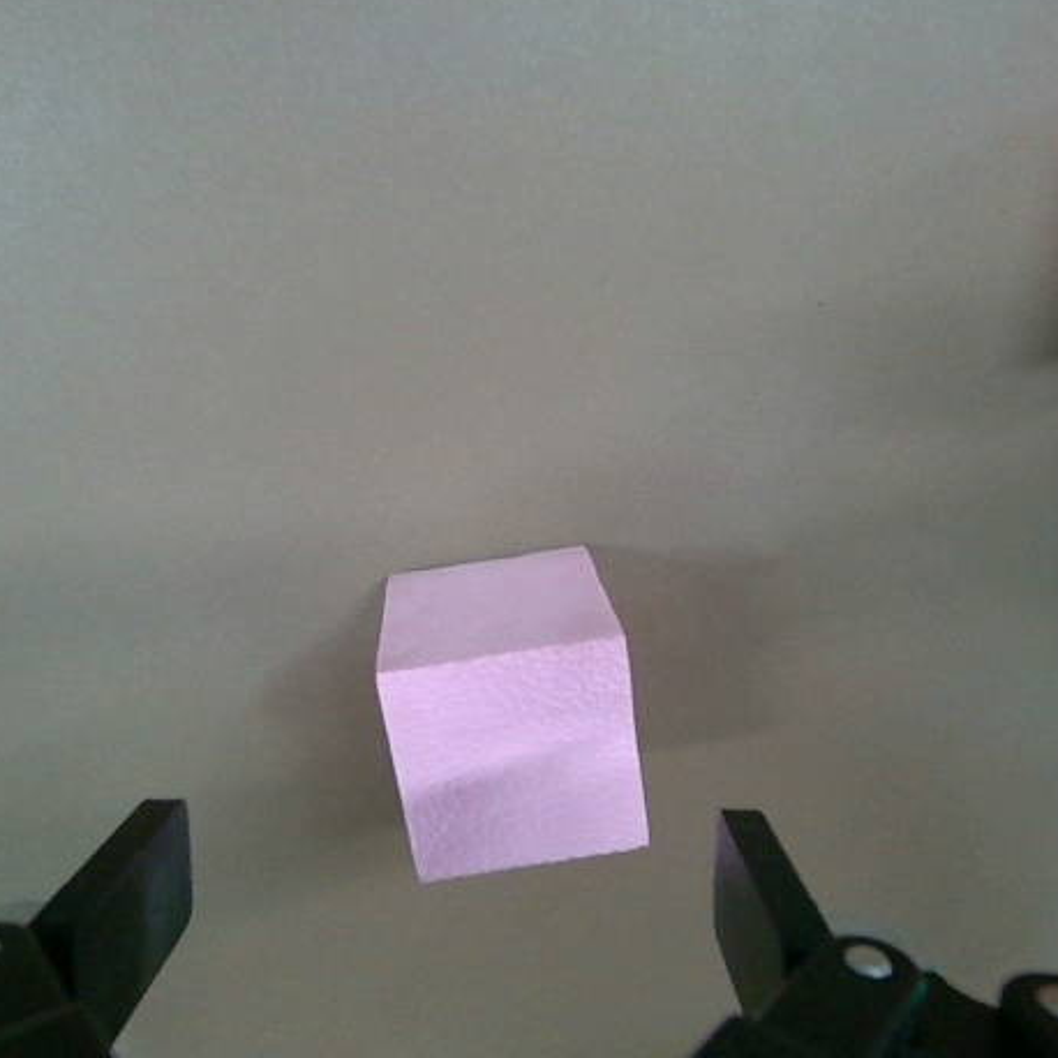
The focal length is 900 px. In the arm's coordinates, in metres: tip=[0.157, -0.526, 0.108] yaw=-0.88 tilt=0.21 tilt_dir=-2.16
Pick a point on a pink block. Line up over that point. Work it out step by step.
Pink block: pixel (500, 664)
Spot straight below the gripper: (453, 725)
Error right in the picture ~ 0.011 m
Error up in the picture ~ 0.015 m
Picture right, in the arm's axes = (cos(yaw), sin(yaw)) = (cos(-0.88), sin(-0.88)) = (0.637, -0.771)
Picture up, in the arm's axes = (-sin(yaw), cos(yaw)) = (0.771, 0.637)
Move = error right * picture right + error up * picture up = 0.011 * (0.637, -0.771) + 0.015 * (0.771, 0.637) = (0.019, 0.001) m
Goal = tip + move = (0.157, -0.526) + (0.019, 0.001) = (0.176, -0.525) m
Distance to move = sqrt(0.019**2 + 0.001**2) = 0.019 m
Already lined up (within 0.02 m)? 0.019 < 0.02, so yes
